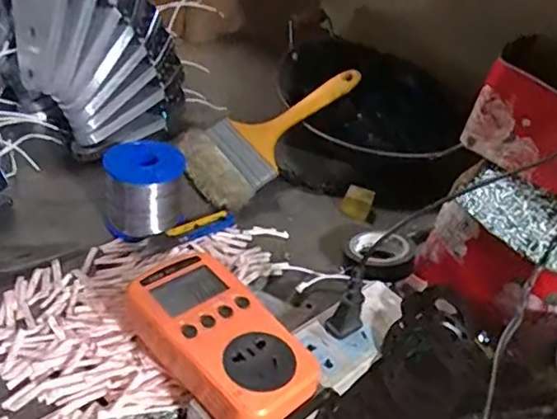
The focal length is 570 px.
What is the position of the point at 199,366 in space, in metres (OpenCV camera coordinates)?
(-0.044, 0.088, 0.318)

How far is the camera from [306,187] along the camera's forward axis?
1.925 feet

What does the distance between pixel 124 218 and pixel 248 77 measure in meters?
0.581

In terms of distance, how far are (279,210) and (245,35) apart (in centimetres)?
48.6

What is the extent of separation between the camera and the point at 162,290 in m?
0.366

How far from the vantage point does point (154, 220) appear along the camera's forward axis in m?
0.475

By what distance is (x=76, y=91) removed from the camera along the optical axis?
1.746 feet

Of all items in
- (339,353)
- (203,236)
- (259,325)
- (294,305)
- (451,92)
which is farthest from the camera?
(451,92)

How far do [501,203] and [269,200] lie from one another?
0.706ft

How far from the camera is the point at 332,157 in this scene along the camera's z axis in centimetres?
62.5

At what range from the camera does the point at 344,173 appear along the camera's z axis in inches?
25.41

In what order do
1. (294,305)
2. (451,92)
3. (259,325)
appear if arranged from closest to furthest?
(259,325), (294,305), (451,92)

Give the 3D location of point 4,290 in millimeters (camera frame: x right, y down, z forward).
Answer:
(-200, 59, 413)

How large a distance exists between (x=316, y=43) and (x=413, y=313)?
0.419 metres

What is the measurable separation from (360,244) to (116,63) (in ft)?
0.952

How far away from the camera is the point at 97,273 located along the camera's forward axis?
0.443 meters

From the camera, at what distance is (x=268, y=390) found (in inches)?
12.31

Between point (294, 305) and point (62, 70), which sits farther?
point (62, 70)

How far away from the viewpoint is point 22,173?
51.1 centimetres

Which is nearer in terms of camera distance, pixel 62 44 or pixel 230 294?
pixel 230 294

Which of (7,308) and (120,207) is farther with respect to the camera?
(120,207)

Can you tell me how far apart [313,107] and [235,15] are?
40.0 cm

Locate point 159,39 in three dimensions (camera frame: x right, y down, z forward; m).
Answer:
(-0.122, -0.174, 0.579)
